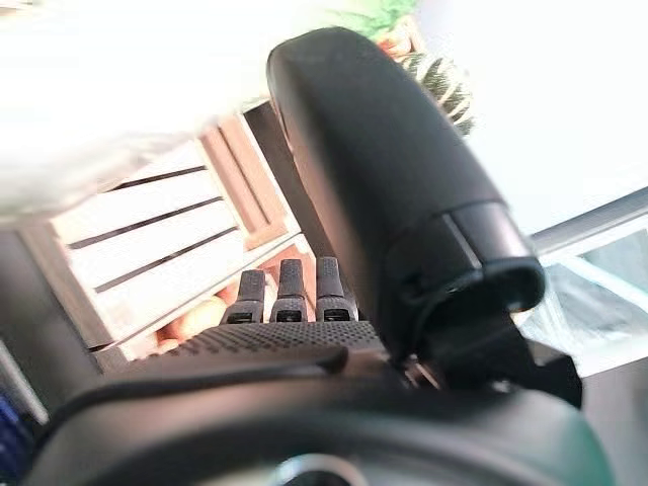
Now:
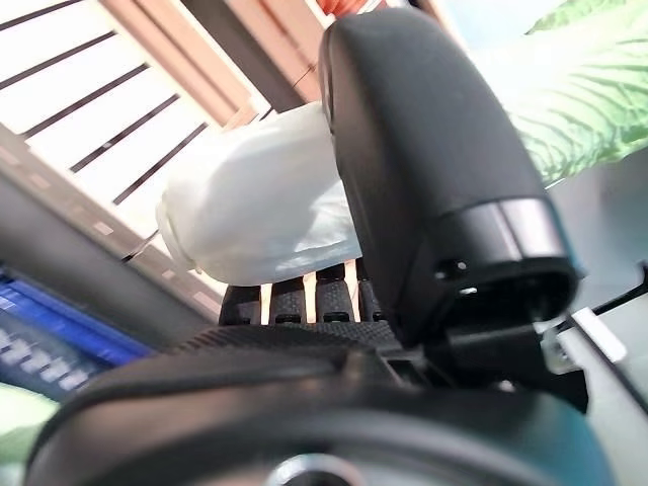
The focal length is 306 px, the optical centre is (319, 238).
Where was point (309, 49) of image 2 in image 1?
hidden
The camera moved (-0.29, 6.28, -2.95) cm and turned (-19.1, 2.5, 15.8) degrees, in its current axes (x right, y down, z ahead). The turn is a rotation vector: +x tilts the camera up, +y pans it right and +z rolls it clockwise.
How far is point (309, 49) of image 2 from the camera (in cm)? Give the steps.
In image 1: hidden, so can't triangulate
Estimated depth ≈ 54.6 cm
